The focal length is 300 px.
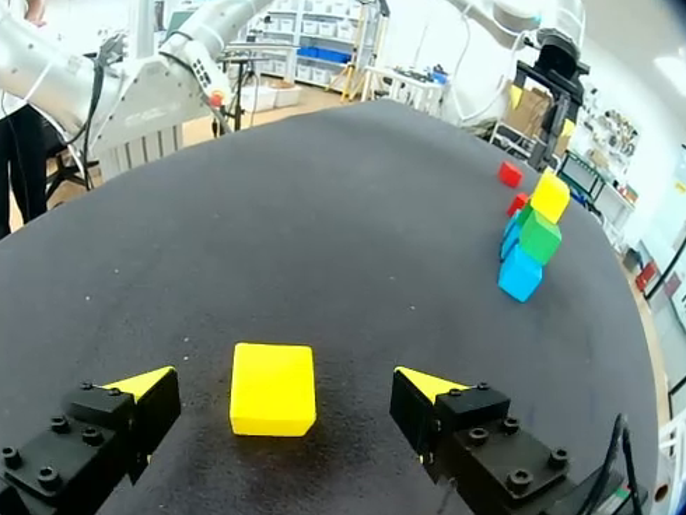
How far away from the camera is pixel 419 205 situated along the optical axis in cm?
28.8

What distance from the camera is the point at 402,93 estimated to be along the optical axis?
3395 millimetres

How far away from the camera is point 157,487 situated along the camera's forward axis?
72 mm

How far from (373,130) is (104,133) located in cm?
46.4

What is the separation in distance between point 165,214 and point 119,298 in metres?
0.082

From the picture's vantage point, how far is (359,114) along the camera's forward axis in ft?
1.661

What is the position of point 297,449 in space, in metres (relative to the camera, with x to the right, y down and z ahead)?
(-0.016, 0.081, 0.104)

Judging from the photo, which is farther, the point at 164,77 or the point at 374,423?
the point at 164,77

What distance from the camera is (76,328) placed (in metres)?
0.106

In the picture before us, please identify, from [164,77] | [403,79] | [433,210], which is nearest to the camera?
[433,210]

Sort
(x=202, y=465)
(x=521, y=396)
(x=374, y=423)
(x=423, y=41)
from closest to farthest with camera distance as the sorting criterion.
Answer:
(x=202, y=465), (x=374, y=423), (x=521, y=396), (x=423, y=41)

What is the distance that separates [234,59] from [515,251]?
1433mm

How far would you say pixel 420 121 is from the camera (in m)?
0.598

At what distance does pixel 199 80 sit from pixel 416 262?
1.841 feet

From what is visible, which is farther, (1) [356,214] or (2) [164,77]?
(2) [164,77]

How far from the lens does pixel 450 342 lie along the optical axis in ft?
0.558

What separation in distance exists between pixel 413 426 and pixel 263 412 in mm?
50

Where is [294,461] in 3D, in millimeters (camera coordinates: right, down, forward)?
(-17, 84, 100)

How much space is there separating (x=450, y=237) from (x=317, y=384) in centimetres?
18.6

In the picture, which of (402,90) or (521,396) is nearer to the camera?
(521,396)

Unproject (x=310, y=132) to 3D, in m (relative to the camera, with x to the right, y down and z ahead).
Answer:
(-0.040, -0.170, 0.373)

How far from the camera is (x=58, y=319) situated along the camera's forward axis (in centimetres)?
10.4

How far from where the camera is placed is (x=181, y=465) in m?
0.084
